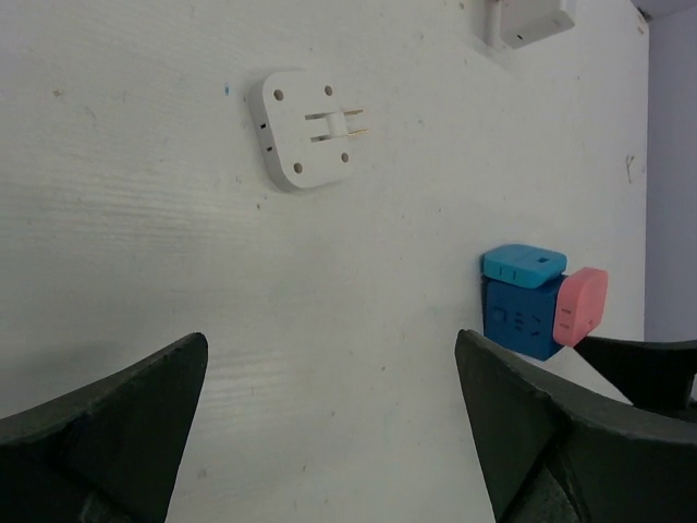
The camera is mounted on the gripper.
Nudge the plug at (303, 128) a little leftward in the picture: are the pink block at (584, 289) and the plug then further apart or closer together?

further apart

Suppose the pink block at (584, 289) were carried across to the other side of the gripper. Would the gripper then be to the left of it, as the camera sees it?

no

